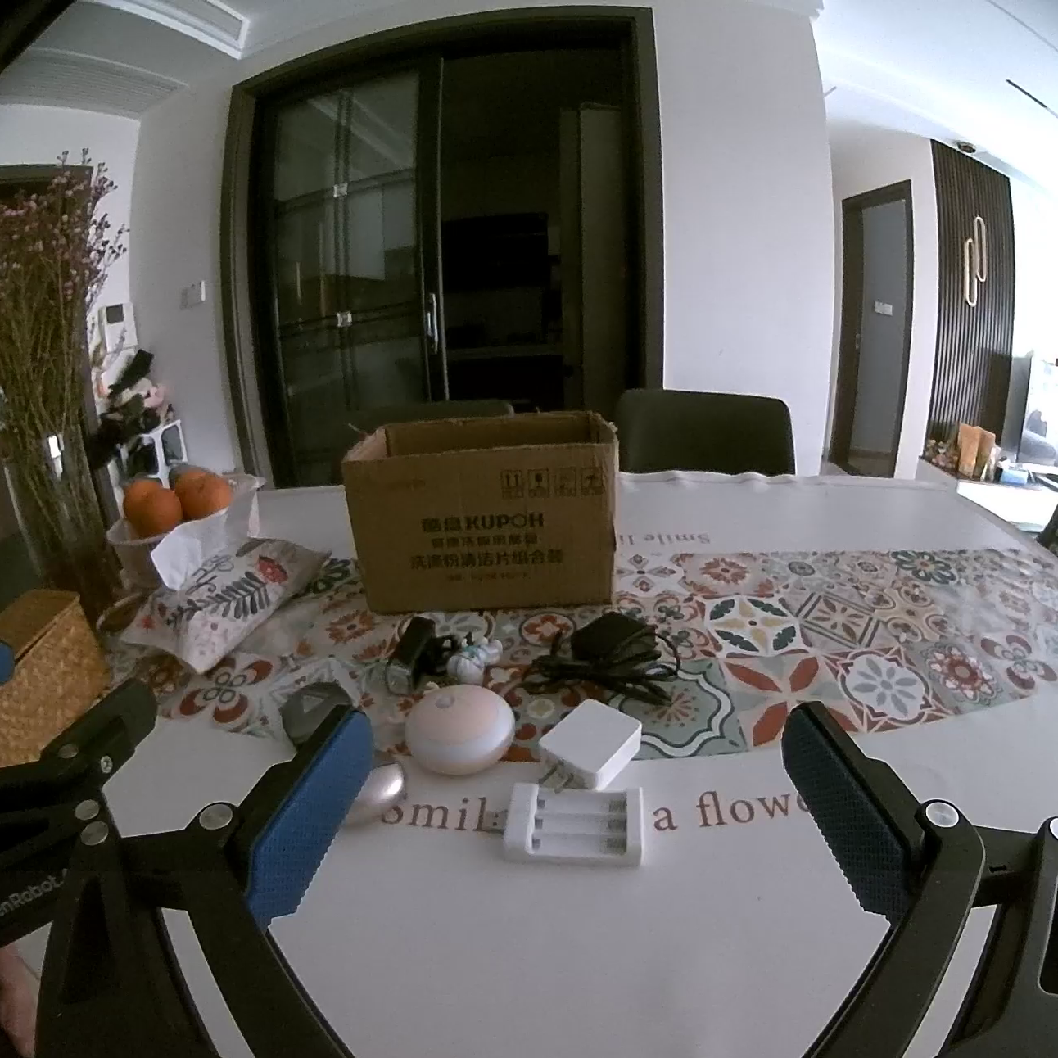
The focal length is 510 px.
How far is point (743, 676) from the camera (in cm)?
36.7
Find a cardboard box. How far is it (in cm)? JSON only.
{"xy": [466, 512], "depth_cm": 40.0}
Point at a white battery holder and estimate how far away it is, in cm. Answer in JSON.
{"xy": [552, 825], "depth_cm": 25.1}
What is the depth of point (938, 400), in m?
2.197
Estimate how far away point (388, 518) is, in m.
0.394
